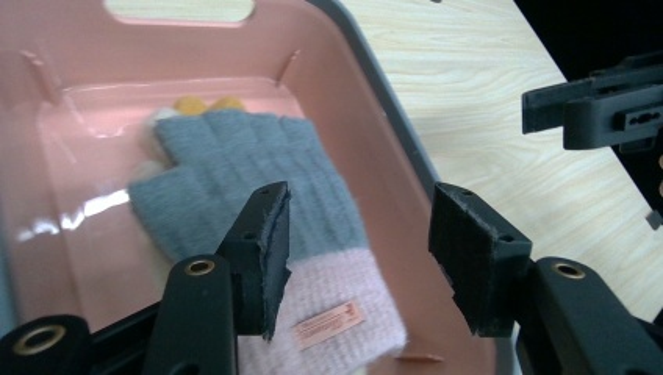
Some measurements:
(1) quick check: point (x=204, y=86) or point (x=274, y=258) closer to cam?
Solution: Point (x=274, y=258)
(2) Which is at less depth: point (x=85, y=142) or point (x=533, y=289)?
Solution: Point (x=533, y=289)
(3) From point (x=274, y=258), how far is point (x=204, y=86)? Answer in inches. Round it. Spell it out.
Solution: Eight inches
